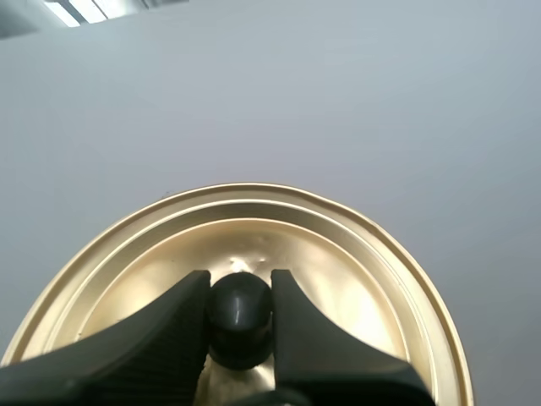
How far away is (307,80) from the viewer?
285mm

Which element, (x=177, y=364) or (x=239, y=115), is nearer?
(x=177, y=364)

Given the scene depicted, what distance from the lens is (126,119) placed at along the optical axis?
28.0 cm

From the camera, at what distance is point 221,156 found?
0.258 meters

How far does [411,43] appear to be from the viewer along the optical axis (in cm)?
29.1

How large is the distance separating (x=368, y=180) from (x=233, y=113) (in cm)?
12.3

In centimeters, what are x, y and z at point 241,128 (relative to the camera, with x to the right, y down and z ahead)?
(-2.9, -6.0, 26.7)

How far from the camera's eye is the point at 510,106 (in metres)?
0.251

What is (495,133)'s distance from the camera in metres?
0.242

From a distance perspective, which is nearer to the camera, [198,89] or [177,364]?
[177,364]

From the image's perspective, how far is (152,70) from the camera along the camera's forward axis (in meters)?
0.304

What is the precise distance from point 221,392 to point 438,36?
323 millimetres

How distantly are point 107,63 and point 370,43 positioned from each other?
0.811 feet

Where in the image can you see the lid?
(355, 279)

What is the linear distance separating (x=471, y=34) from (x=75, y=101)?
0.359 m

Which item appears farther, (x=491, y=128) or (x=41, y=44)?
(x=41, y=44)

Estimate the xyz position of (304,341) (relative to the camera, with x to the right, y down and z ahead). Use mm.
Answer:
(6, 29, 69)

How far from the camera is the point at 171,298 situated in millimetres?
97
